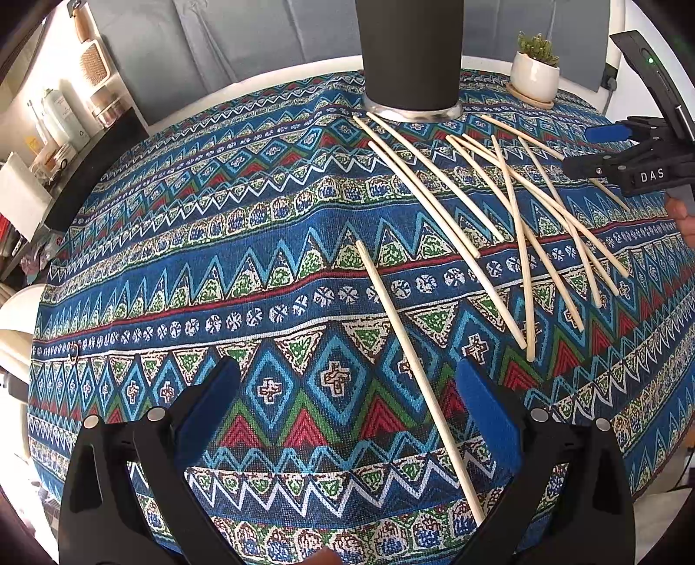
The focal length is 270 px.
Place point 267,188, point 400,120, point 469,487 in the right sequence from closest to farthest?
point 469,487
point 267,188
point 400,120

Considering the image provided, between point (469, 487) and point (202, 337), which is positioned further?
point (202, 337)

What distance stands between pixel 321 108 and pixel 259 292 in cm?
21.6

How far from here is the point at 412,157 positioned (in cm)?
19.8

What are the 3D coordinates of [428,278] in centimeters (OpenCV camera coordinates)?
(4.6, -0.3, 14.5)

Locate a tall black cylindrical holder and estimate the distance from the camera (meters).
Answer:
[412, 57], 0.169 meters

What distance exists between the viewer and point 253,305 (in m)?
0.150

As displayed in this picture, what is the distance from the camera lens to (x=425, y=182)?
18.2 cm

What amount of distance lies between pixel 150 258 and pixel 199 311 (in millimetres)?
86

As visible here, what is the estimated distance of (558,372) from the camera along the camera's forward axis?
0.107 metres

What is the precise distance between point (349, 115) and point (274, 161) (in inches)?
3.85

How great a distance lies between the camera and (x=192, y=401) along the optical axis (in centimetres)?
7.0

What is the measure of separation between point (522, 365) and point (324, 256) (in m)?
0.126

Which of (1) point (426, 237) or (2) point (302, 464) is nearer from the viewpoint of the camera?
(2) point (302, 464)

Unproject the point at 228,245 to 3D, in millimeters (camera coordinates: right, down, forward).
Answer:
(-84, -27, 176)

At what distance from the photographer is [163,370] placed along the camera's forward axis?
0.443ft

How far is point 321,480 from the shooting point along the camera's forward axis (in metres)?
0.098

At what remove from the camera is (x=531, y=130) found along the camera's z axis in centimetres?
21.8
